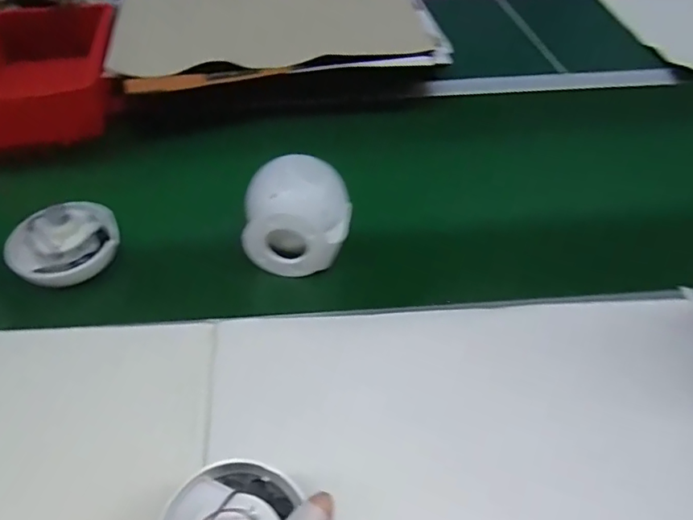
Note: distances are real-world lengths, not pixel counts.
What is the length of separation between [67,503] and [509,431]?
0.39 m

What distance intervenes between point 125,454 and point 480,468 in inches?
12.40

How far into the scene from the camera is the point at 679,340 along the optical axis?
53.5 cm

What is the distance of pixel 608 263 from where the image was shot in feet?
2.62

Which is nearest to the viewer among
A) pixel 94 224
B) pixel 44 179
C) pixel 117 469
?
pixel 117 469

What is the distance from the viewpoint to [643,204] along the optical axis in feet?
2.55

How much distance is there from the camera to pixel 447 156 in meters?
0.86

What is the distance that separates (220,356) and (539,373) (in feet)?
0.96

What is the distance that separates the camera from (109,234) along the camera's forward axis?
54.5cm

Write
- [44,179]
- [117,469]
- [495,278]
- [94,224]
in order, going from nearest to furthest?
[117,469], [94,224], [44,179], [495,278]

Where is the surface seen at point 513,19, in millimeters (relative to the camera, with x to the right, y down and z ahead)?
(295, -429, 965)

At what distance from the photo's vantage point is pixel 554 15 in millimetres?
1004

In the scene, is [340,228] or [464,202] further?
[464,202]

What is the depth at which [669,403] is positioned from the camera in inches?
19.20

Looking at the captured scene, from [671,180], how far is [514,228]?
212 mm

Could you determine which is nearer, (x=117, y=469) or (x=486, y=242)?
(x=117, y=469)

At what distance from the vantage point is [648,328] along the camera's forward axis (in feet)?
1.79

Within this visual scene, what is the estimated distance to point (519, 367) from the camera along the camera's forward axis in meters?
0.50

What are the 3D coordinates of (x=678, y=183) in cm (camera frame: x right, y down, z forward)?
(45.4, -10.6, 76.3)

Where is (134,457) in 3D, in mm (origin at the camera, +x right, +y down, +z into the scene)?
(-195, 182, 468)

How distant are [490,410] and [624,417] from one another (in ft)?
0.37

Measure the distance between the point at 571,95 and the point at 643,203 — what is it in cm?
18.7

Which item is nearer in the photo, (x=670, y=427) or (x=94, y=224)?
(x=670, y=427)
